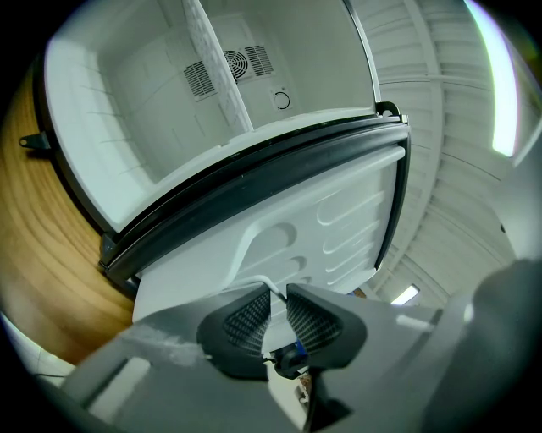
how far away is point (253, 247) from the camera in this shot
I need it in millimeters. 134
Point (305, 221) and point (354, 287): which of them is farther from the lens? point (354, 287)
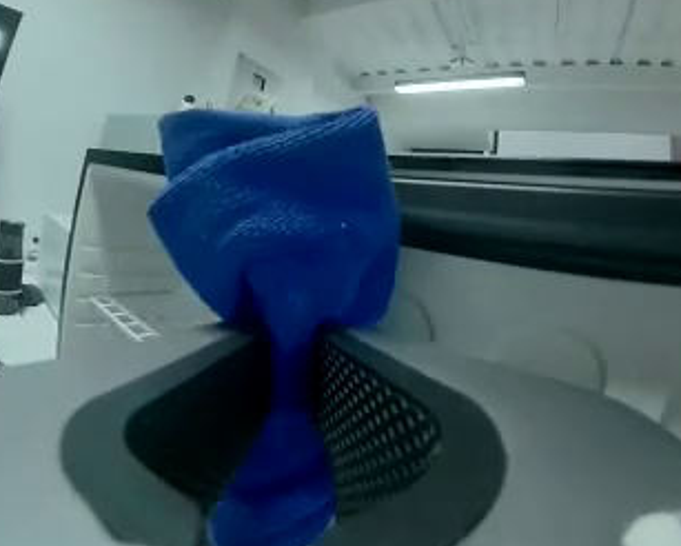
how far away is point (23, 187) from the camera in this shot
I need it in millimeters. 1169
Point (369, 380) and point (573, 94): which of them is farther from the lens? point (573, 94)
